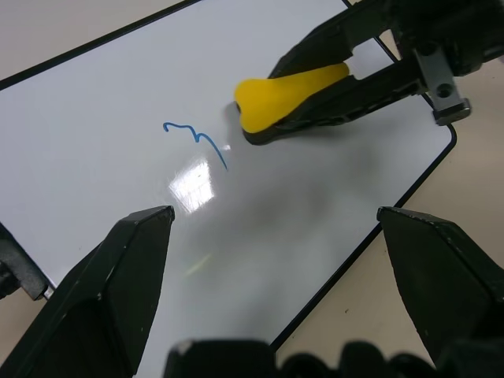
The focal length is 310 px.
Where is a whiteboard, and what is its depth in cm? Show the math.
Location: (273, 216)
Edge pixels: (112, 41), (319, 288)
Size in pixels = √((319 − 112)² + (288 − 41)²) = 322 px
Actual size ≈ 18.7 cm
Depth = focal length × actual size ÷ size in pixels = 310 × 18.7 ÷ 322 = 18.0 cm
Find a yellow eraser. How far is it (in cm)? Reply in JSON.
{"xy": [264, 100], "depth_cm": 17.7}
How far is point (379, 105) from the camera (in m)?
0.149
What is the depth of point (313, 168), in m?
0.195
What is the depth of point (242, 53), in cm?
20.5
